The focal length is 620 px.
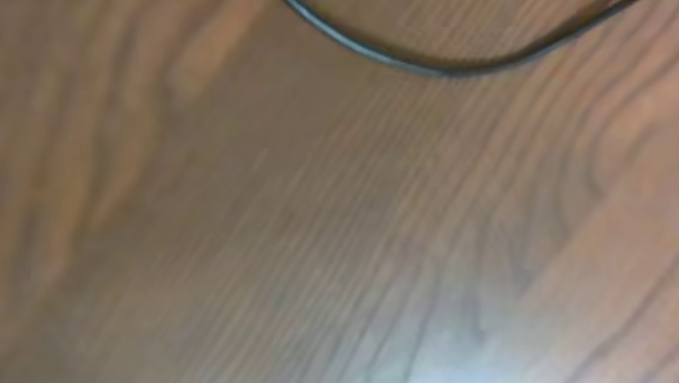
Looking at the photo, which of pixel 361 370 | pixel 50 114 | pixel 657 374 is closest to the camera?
pixel 50 114

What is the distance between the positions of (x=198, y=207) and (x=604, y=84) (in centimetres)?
19.8

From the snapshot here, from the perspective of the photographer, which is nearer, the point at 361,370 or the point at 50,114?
the point at 50,114

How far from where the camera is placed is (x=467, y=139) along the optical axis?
0.979 ft

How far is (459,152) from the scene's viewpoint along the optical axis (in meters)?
0.298

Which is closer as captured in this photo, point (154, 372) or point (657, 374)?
point (154, 372)

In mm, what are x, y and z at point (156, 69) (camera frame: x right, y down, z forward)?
(-83, -55, 277)

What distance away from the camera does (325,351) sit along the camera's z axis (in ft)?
0.951

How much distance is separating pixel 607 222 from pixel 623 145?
0.037 metres

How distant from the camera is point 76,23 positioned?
27.1cm

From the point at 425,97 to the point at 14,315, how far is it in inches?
8.53

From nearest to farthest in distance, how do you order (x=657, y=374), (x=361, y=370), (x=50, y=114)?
(x=50, y=114), (x=361, y=370), (x=657, y=374)

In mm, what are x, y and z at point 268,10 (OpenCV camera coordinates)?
(-33, -82, 284)

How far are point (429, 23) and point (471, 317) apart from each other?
0.139 metres

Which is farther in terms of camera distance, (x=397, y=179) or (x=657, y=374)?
(x=657, y=374)

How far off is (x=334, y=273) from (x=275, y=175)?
5.4 centimetres

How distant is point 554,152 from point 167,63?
0.606ft

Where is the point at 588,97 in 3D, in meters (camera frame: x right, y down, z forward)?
(0.115, -0.043, 0.307)

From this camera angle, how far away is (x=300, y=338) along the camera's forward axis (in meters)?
0.288

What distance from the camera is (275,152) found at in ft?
0.936

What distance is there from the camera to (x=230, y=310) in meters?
0.283

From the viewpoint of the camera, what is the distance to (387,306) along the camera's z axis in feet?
0.965

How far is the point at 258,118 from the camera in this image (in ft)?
0.931
